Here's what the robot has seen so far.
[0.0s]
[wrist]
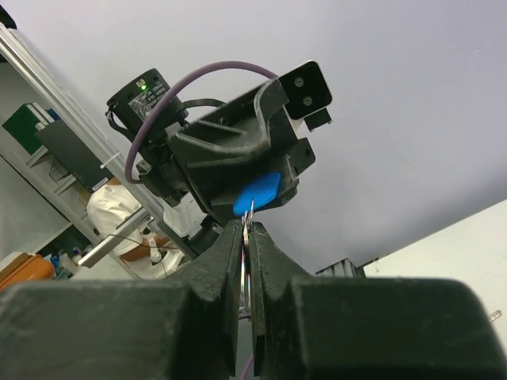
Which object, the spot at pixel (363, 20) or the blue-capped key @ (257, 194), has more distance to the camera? the spot at pixel (363, 20)
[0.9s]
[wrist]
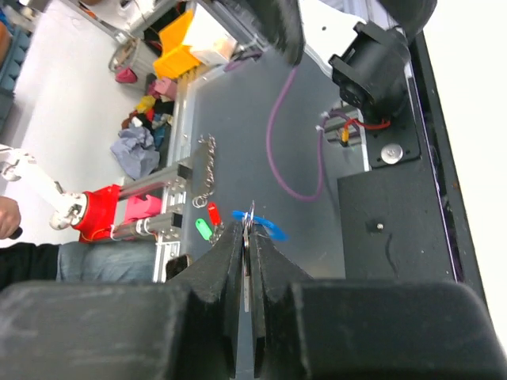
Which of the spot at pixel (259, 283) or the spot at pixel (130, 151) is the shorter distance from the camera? the spot at pixel (259, 283)
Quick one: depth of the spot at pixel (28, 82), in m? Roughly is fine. 2.04 metres
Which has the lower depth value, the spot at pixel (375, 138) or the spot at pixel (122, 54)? the spot at pixel (375, 138)
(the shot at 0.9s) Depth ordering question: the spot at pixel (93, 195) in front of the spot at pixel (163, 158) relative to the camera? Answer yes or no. yes
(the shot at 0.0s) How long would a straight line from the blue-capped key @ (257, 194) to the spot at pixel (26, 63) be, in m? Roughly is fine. 0.70 metres
